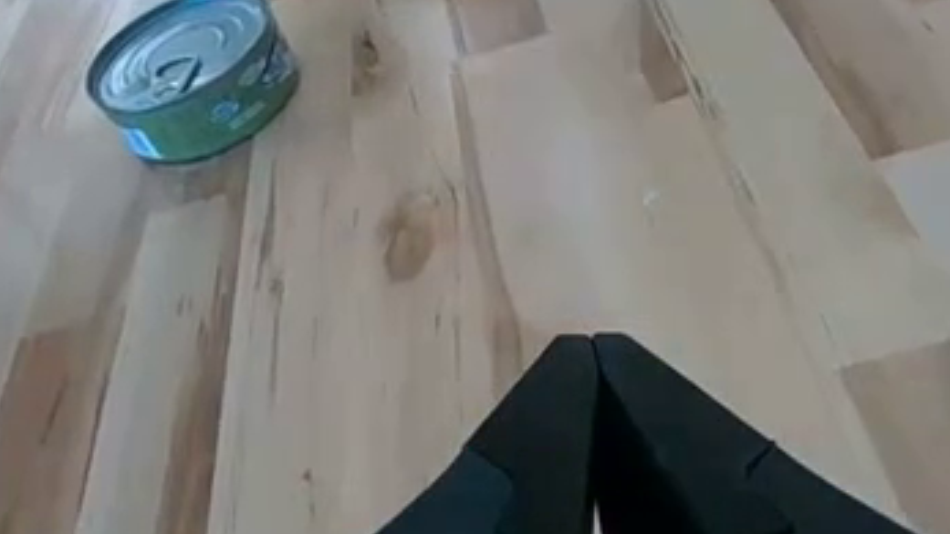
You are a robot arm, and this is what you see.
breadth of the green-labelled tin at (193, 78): 7.8 cm.
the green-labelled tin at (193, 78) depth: 36.7 cm.
